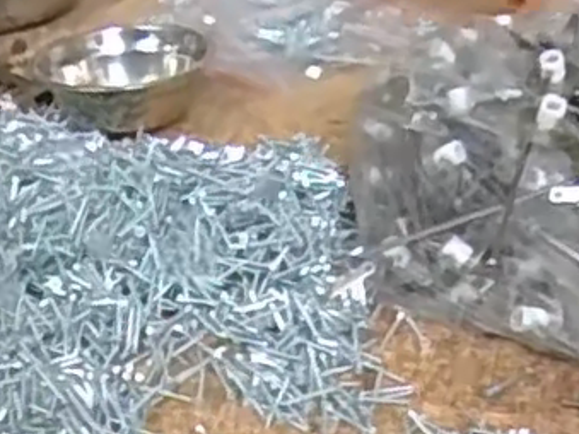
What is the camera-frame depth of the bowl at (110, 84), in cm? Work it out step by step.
Opposite edges: (34, 71), (204, 61)
Physical size parallel to the image plane ≈ 14.9 cm
Apparent size = √((204 − 34)² + (71 − 61)²) = 170 px
Focal length ≈ 1010 px
Distance from the camera = focal length × physical size / apparent size = 1010 × 14.9 / 170 = 88.5 cm
